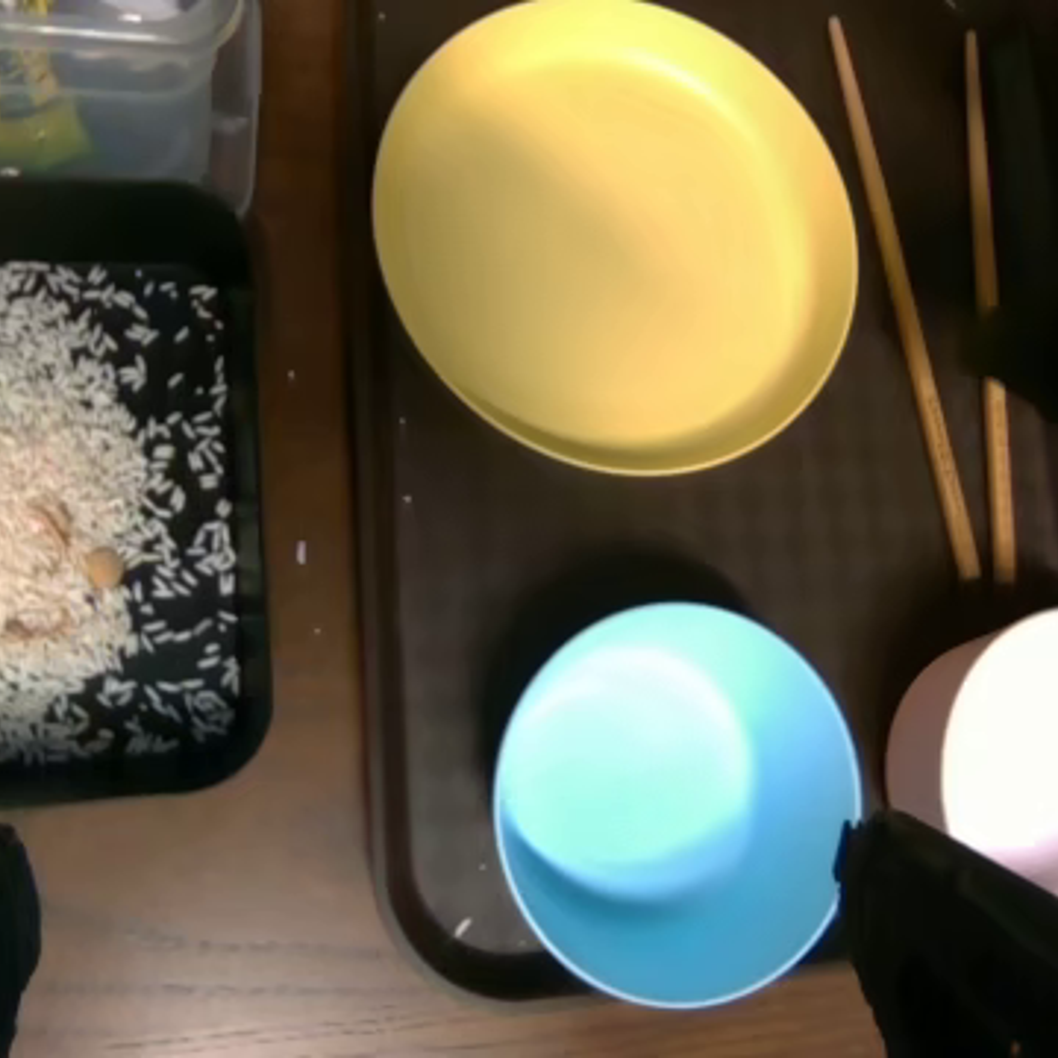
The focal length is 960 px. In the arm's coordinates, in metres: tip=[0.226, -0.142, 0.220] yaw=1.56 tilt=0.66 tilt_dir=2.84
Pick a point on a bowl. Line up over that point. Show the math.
Bowl: at (674, 768)
Going straight down, the gripper lands at: (277, 749)
Offset right in the picture ≈ 0.134 m
Offset up in the picture ≈ -0.006 m
Picture right, in the arm's axes = (cos(yaw), sin(yaw)) = (cos(1.56), sin(1.56)) = (0.011, 1.000)
Picture up, in the arm's axes = (-sin(yaw), cos(yaw)) = (-1.000, 0.011)
Move = offset right × picture right + offset up × picture up = 0.134 × (0.011, 1.000) + (-0.006) × (-1.000, 0.011) = (0.007, 0.134) m
New position = tip + move = (0.226, -0.142) + (0.007, 0.134) = (0.233, -0.008) m
Distance to move = √(0.007² + 0.134²) = 0.134 m
Already lined up (within 0.02 m)? 0.134 ≥ 0.02, so no
